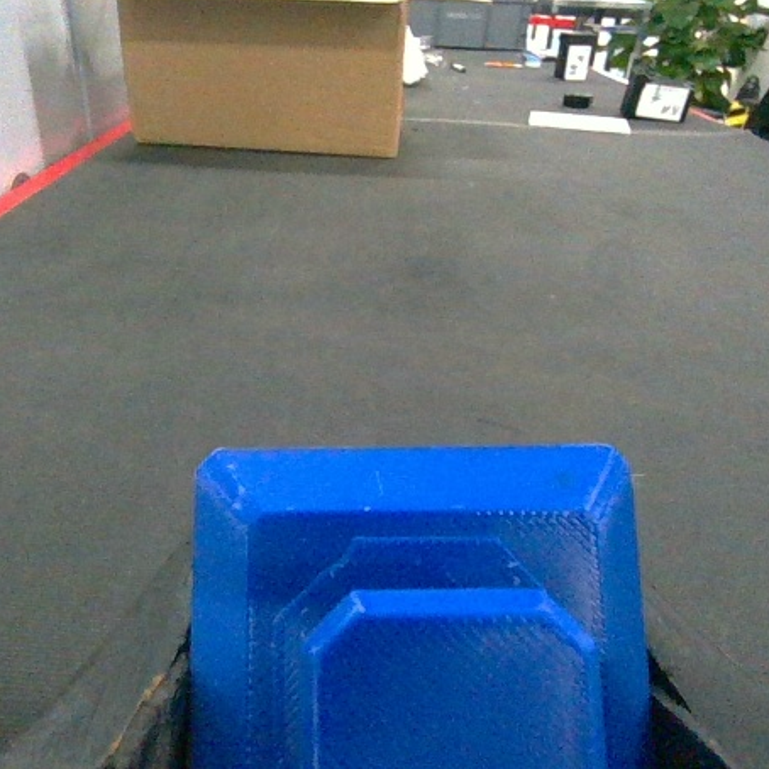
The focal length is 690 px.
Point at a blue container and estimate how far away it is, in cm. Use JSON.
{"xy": [409, 608], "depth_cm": 6.2}
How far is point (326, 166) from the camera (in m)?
1.11
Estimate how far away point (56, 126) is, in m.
1.10
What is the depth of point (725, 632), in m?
0.35
